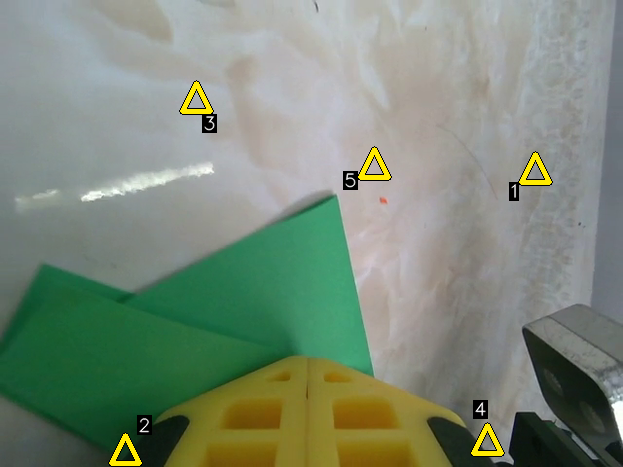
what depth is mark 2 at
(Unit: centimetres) Depth: 6.6 cm.
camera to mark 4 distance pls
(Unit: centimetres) Roughly 22.7 cm.
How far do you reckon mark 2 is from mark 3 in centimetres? Roughly 6.4 cm in a straight line.
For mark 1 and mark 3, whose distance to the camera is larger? Mark 1 is deeper.
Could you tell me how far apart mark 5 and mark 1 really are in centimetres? About 18.0 cm, straight-line.
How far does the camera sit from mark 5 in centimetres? Close to 11.3 cm.
